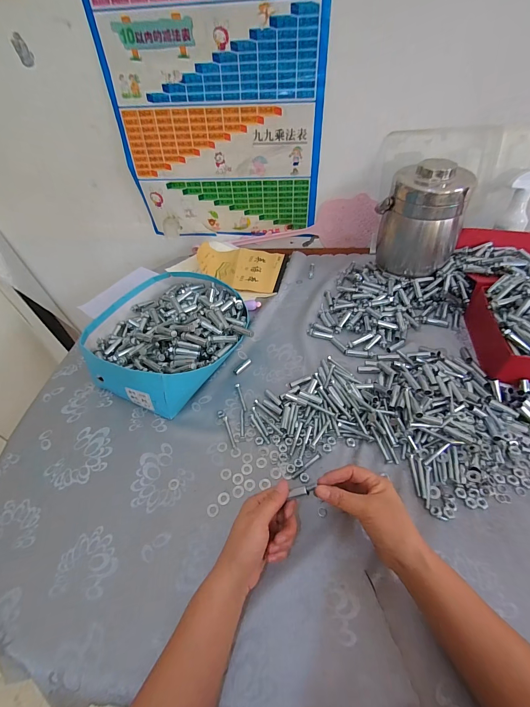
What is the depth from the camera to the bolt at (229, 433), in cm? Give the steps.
Opposite edges: (223, 413), (236, 449)
Physical size across the line of sight ≈ 6.0 cm
Size in pixels = √((236 − 223)² + (449 − 413)²) = 38 px
Focal length ≈ 310 px
Distance = focal length × physical size ÷ size in pixels = 310 × 6.0 ÷ 38 = 48.9 cm
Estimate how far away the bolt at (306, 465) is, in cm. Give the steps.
Opposite edges: (291, 479), (320, 454)
Physical size across the line of sight ≈ 5.6 cm
Size in pixels = √((320 − 291)² + (479 − 454)²) = 38 px
Distance = focal length × physical size ÷ size in pixels = 310 × 5.6 ÷ 38 = 45.7 cm
